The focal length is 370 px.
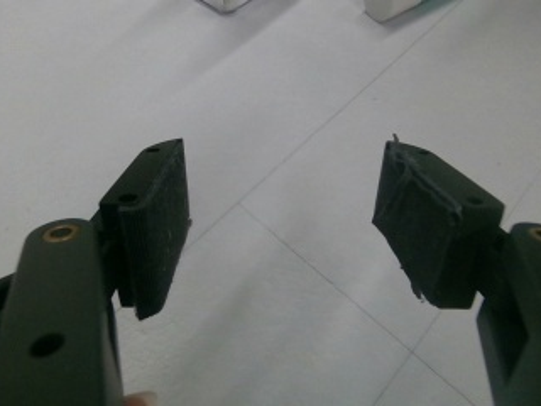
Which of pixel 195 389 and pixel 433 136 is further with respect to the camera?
pixel 433 136

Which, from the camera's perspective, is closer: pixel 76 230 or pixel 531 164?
pixel 76 230

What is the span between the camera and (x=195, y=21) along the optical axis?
0.235 metres

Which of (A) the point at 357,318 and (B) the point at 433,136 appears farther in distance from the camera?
(B) the point at 433,136

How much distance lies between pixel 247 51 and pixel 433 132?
4.54 inches

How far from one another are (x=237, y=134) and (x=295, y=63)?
2.38 inches

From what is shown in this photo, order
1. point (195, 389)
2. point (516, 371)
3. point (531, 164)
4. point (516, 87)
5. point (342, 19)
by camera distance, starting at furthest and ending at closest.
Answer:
1. point (342, 19)
2. point (516, 87)
3. point (531, 164)
4. point (195, 389)
5. point (516, 371)

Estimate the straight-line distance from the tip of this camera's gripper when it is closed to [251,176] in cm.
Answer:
7.0

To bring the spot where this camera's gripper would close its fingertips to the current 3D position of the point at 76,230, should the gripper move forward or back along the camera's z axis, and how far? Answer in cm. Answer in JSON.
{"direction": "back", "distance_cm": 3.0}

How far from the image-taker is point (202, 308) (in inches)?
5.76

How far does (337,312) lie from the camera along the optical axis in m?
0.145

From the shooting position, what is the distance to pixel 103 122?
0.194 metres

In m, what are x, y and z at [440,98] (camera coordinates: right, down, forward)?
(0.090, -0.055, 0.198)

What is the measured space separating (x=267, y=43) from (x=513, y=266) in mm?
193

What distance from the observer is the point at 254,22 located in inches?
9.12

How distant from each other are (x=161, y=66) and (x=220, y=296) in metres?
0.143

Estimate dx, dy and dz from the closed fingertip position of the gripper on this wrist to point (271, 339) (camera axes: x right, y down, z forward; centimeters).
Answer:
(-0.1, 5.7, 3.3)

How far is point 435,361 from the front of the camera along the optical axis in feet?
0.448

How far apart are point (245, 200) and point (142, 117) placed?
0.077 metres

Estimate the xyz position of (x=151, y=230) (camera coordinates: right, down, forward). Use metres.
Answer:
(-0.027, 0.006, 0.083)

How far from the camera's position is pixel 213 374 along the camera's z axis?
0.442 ft

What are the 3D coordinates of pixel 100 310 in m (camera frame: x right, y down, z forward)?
(-0.029, 0.018, 0.061)

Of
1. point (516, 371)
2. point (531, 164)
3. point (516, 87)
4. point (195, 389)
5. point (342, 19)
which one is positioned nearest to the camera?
point (516, 371)

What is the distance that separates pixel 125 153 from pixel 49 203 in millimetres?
43

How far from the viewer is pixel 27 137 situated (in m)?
0.190

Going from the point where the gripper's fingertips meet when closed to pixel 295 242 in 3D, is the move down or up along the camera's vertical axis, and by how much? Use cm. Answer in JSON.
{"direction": "down", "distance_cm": 2.2}

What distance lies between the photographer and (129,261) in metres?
0.083
